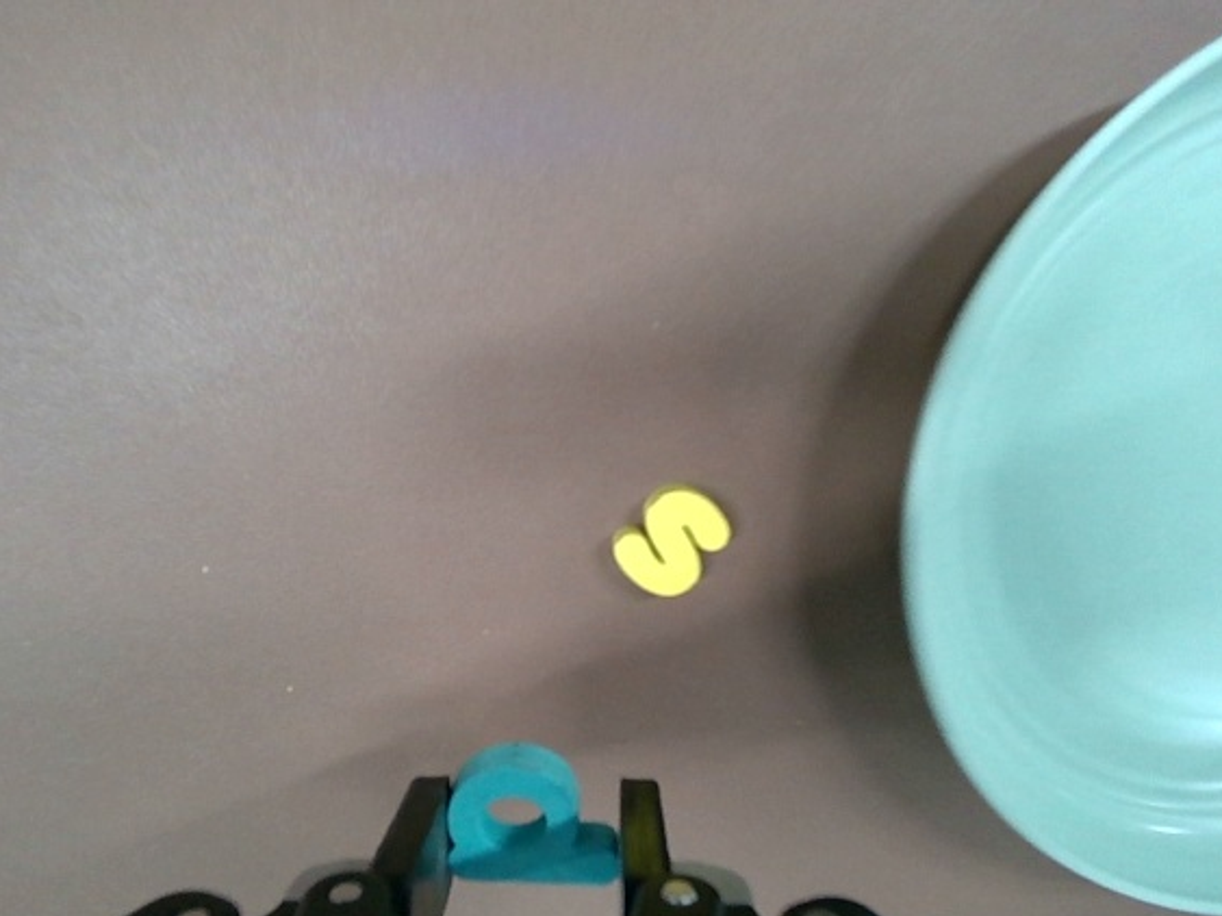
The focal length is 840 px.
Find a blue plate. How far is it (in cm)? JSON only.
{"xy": [1092, 526], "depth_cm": 19.2}
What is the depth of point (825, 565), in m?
0.20
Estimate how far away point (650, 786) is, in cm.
15.2
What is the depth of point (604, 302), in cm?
18.1
